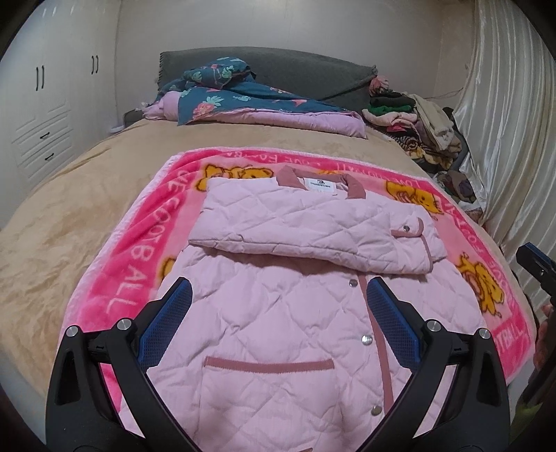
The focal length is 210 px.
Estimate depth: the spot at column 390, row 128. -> I'd estimate 1.485 meters.
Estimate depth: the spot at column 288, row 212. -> I'd estimate 0.354 meters.
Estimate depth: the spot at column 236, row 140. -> I'd estimate 0.919 meters.
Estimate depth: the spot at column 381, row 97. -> I'd estimate 1.496 meters.
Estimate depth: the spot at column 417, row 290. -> I'd estimate 0.291 meters.
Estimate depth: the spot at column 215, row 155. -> I'd estimate 0.644 meters.
